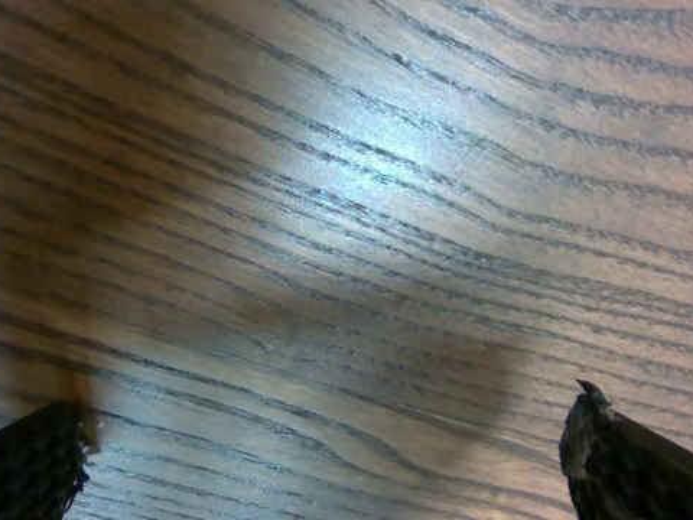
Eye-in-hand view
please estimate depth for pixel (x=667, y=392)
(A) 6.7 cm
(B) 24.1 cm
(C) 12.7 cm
C
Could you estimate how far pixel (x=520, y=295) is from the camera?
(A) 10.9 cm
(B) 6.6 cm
A
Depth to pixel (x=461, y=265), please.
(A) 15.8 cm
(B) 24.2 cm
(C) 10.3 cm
C
